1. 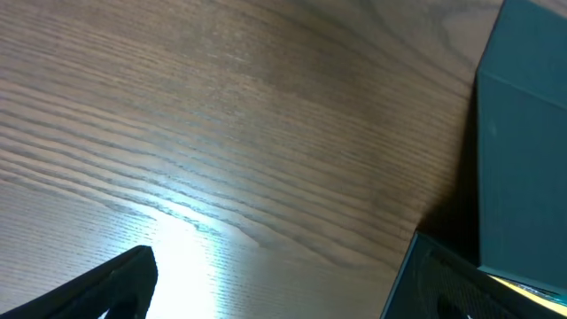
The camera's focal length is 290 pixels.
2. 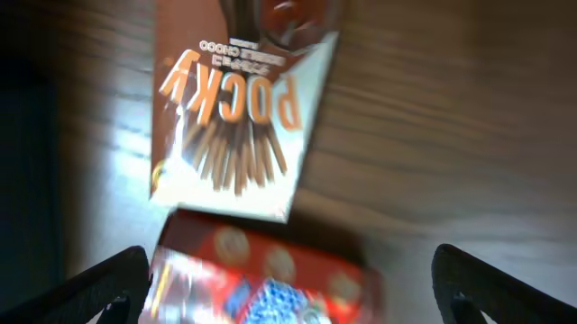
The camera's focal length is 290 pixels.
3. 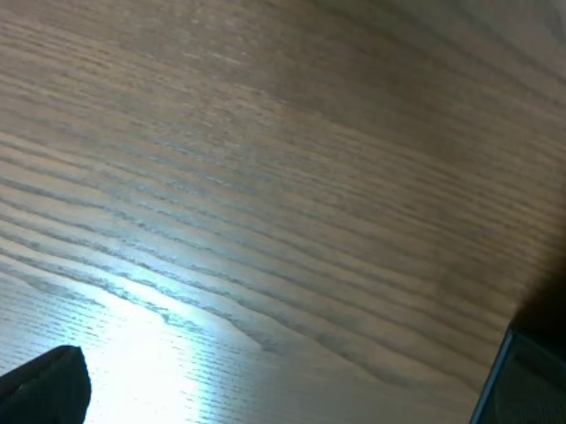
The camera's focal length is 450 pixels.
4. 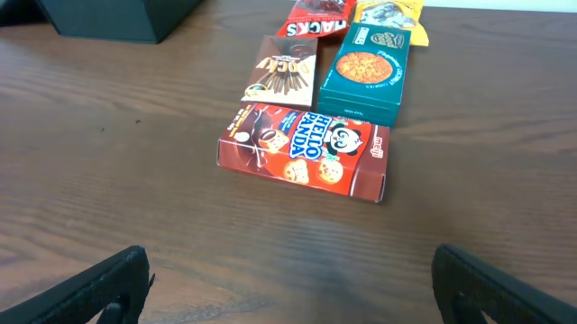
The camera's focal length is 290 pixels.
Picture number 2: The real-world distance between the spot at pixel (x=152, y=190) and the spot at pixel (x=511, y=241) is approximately 9.5 in.
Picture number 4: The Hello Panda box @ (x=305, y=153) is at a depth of 9.6 in.
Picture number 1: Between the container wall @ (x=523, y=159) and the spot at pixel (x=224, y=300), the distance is 12.0 in.
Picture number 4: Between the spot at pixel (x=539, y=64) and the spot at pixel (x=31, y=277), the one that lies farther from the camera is the spot at pixel (x=539, y=64).
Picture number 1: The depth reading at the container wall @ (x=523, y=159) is 10.2 in.
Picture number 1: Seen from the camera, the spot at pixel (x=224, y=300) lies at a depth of 10.7 in.
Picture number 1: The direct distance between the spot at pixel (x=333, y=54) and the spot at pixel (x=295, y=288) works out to 8.8 in.
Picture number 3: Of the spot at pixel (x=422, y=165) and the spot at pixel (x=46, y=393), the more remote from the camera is the spot at pixel (x=422, y=165).
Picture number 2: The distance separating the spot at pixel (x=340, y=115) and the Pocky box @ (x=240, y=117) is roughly 2.4 in.
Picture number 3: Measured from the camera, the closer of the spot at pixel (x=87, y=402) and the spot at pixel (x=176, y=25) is the spot at pixel (x=87, y=402).
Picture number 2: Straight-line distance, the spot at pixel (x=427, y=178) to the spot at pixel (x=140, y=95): 7.0 in.
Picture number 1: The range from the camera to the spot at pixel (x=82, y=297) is 2.5 in.
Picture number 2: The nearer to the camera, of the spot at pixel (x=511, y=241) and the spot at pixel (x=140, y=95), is the spot at pixel (x=140, y=95).
